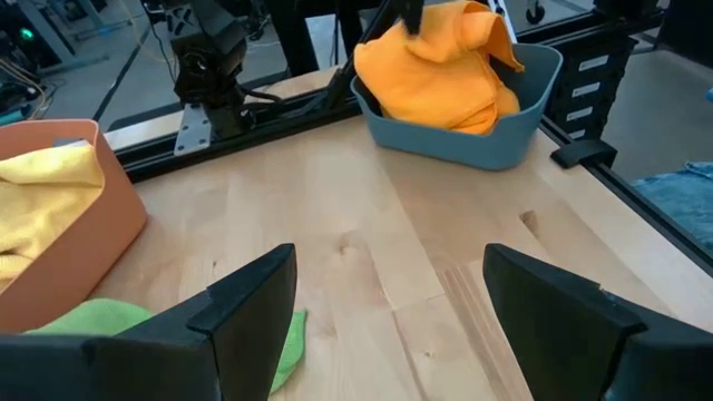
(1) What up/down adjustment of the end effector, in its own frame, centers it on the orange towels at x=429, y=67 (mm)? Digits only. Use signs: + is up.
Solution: 61
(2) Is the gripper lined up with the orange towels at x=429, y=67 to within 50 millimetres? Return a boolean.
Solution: False
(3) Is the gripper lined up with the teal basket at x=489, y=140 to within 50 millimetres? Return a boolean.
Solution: False
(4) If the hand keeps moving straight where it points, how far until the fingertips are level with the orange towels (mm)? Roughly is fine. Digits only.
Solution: 305
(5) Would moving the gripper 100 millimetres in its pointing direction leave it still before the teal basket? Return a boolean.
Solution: True
